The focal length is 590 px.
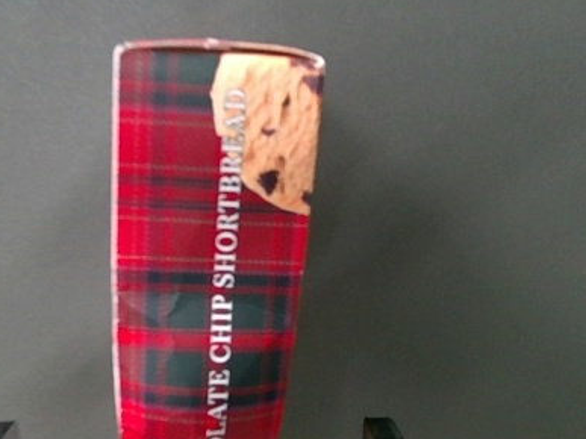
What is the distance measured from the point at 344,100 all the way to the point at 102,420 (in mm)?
149

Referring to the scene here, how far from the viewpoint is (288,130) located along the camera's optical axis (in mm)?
122

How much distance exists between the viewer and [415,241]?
22.3 cm

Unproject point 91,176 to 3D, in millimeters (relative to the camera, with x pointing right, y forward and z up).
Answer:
(-69, 196, 15)

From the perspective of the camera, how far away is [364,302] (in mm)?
225

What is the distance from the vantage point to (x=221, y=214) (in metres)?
0.12

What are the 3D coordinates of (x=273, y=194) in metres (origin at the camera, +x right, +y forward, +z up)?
(-0.004, 0.123, 0.005)

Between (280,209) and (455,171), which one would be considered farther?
(455,171)

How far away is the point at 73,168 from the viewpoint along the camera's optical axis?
0.19 meters

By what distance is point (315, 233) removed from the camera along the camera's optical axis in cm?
21.6

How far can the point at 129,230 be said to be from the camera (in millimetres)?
121

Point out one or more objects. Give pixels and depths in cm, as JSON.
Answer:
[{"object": "box", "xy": [214, 318], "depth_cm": 12.4}]

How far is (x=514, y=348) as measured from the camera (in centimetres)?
24.2

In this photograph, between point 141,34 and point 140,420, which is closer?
point 140,420

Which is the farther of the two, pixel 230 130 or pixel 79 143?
pixel 79 143

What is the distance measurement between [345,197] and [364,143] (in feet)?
0.07

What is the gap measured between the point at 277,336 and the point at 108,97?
0.11 metres

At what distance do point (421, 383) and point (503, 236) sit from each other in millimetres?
65
